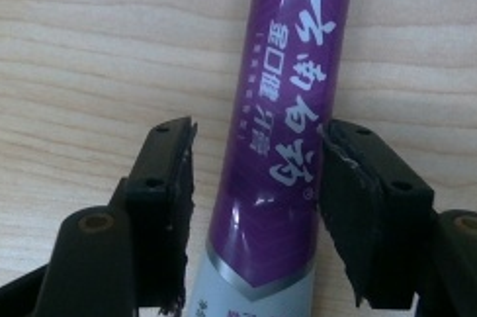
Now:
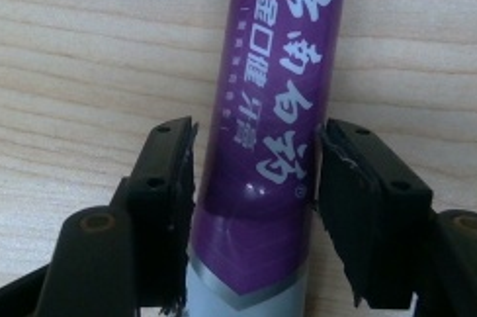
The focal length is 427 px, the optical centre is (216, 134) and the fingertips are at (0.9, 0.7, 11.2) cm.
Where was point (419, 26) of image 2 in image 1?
[412, 52]
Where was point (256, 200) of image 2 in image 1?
[269, 201]
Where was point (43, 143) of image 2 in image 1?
[76, 153]
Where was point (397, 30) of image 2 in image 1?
[393, 55]
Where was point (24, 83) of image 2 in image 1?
[60, 99]
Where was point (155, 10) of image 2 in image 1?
[179, 37]
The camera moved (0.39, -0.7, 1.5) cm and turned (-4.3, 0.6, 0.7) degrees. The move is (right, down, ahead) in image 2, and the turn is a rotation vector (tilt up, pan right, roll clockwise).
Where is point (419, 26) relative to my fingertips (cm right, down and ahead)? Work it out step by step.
Same point in image 1: (412, 52)
Lens distortion: small
With the camera's turn undone = (412, 52) rotated by (4.3, -0.6, -0.7) degrees = (409, 16)
Parallax in x = 409 - 419 = -10 px
Pixels from centre = 409 - 216 = 193 px
Depth = (focal length * move right - pixels from centre * move ahead) / parallax = (427 * 0.39 - 193 * 1.5) / (-10) = (166.53 - 289.5) / (-10) = -122.97 / (-10) = 12.3 cm
Right of the camera = (x - centre x) * depth / focal length = (419 - 216) * 12.3 / 427 = 5.8 cm
Down from the camera = (y - centre y) * depth / focal length = (26 - 134) * 12.3 / 427 = -3.1 cm
From the fingertips = (right, down, depth) - fingertips = (5.8, -3.1, 12.3) - (0.9, 0.7, 11.2) = (4.9, -3.8, 1.1) cm
Between the fingers? no
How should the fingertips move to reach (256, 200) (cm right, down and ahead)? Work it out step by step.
Same point in image 1: (269, 201)
Lens distortion: small
With the camera's turn undone = (269, 201) rotated by (4.3, -0.6, -0.7) degrees = (265, 168)
Parallax in y = 168 - 200 = -32 px
Pixels from centre = 168 - 134 = 34 px
Depth = (focal length * move down - pixels from centre * move ahead) / parallax = (427 * (-0.7) - 34 * 1.5) / (-32) = (-298.9 - 51) / (-32) = -349.9 / (-32) = 10.9 cm
Right of the camera = (x - centre x) * depth / focal length = (256 - 216) * 10.9 / 427 = 1.0 cm
Down from the camera = (y - centre y) * depth / focal length = (200 - 134) * 10.9 / 427 = 1.7 cm
From the fingertips = (right, down, depth) - fingertips = (1.0, 1.7, 10.9) - (0.9, 0.7, 11.2) = (0.1, 1.0, -0.3) cm
Between the fingers? yes
